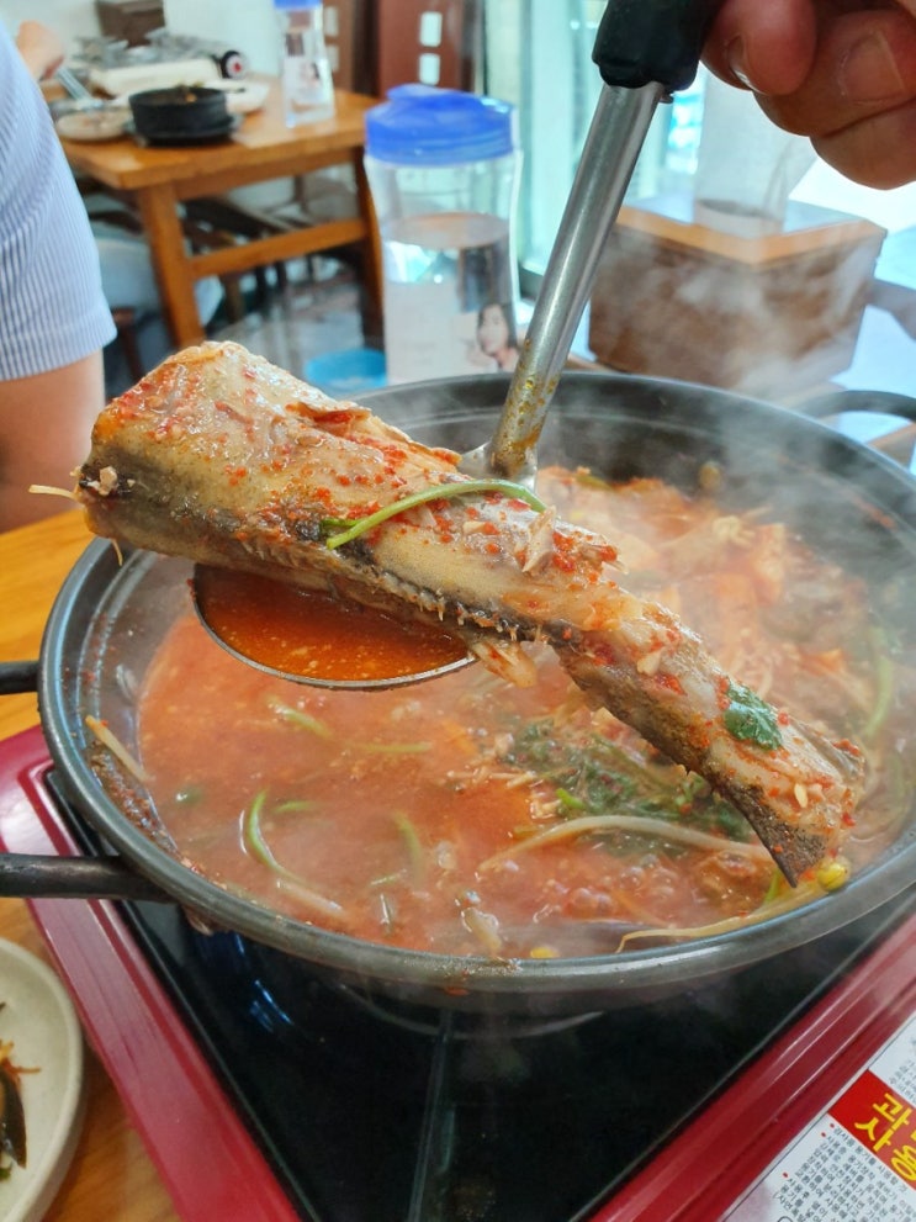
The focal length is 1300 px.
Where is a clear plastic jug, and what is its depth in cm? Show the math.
Position in the image: (446, 231)
Edge pixels: (439, 90), (451, 374)
Size in pixels = sqrt((451 - 439)^2 + (374 - 90)^2) = 284 px
Physical size: about 17.8 cm
Distance from the camera = focal length * physical size / size in pixels = 1300 * 17.8 / 284 = 81.5 cm
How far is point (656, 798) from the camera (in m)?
0.49
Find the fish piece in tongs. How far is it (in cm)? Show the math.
Position in the image: (441, 566)
Edge pixels: (115, 400), (861, 788)
Size in pixels = sqrt((861 - 115)^2 + (788 - 400)^2) = 841 px
Physical size: about 28.1 cm
Distance from the camera = focal length * physical size / size in pixels = 1300 * 28.1 / 841 = 43.4 cm
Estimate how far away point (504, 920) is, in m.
0.46
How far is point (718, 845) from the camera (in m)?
0.47
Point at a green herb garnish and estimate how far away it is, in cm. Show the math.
Position in the image: (423, 497)
Edge pixels: (322, 529), (524, 487)
Size in pixels = sqrt((524 - 322)^2 + (529 - 487)^2) = 206 px
Physical size: about 6.8 cm
Distance from the camera = focal length * physical size / size in pixels = 1300 * 6.8 / 206 = 42.9 cm
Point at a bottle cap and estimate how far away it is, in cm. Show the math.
Position in the image: (439, 127)
Edge pixels: (366, 126), (514, 127)
Size in pixels = sqrt((514 - 366)^2 + (127 - 126)^2) = 148 px
Physical size: about 8.5 cm
Distance from the camera = focal length * physical size / size in pixels = 1300 * 8.5 / 148 = 74.7 cm
